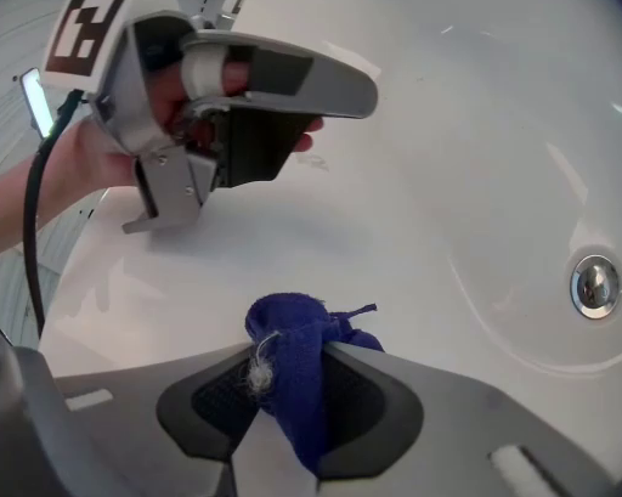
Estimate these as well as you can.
Prompt: Where along the depth axis is the dark blue cloth, counting from the camera?
Response: Roughly 0.095 m from the viewpoint.

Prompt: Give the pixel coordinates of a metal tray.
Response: I can't find the metal tray in this picture.

